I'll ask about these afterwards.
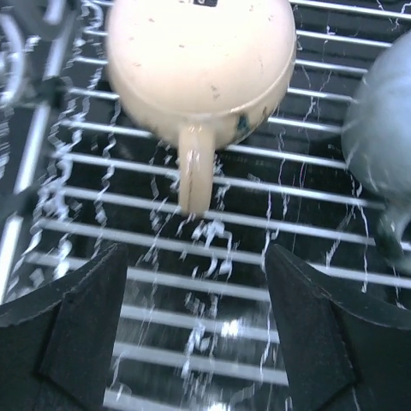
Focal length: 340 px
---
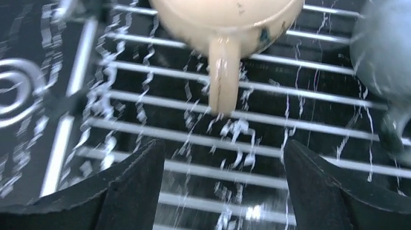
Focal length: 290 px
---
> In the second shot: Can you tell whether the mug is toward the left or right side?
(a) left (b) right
b
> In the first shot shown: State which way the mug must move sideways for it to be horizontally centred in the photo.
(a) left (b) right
a
